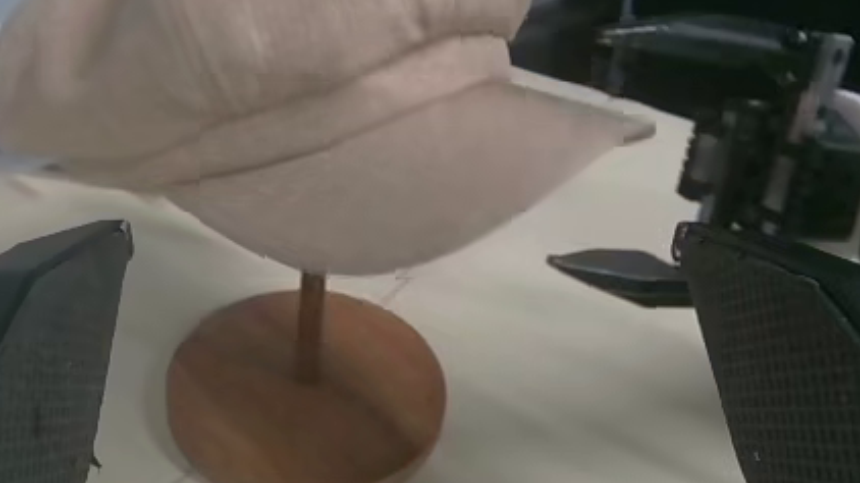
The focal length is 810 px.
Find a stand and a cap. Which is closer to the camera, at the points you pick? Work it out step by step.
Stand: at (302, 398), depth ≈ 37.8 cm
Cap: at (290, 39), depth ≈ 21.7 cm
Comparison: 21.7 < 37.8
Answer: cap
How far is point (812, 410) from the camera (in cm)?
7.5
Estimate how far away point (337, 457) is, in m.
0.350
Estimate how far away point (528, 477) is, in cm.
35.5
